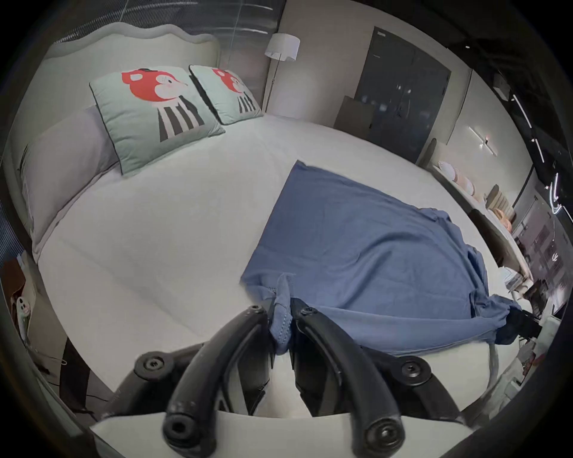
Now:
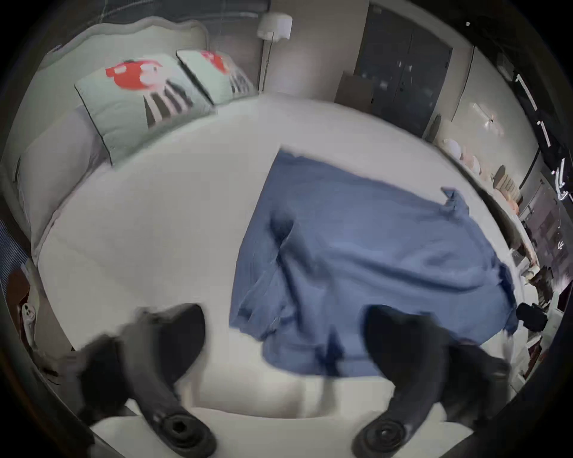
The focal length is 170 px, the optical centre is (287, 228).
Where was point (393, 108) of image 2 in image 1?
[390, 132]
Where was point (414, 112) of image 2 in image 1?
[411, 136]
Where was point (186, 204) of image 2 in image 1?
[201, 222]
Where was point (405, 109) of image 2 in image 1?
[402, 133]
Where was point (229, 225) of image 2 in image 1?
[242, 246]
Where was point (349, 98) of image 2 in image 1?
[349, 123]
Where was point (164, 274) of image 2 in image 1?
[182, 285]
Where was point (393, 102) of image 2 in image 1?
[391, 126]
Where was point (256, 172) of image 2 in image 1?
[264, 198]
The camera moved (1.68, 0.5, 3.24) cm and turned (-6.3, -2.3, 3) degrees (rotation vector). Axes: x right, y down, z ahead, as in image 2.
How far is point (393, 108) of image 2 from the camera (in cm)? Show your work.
In image 1: (390, 132)
Lens distortion: too large to triangulate
Depth by eye ≈ 186.3 cm
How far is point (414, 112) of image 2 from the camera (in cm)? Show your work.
In image 1: (411, 136)
Lens distortion: too large to triangulate
Depth by eye ≈ 177.3 cm
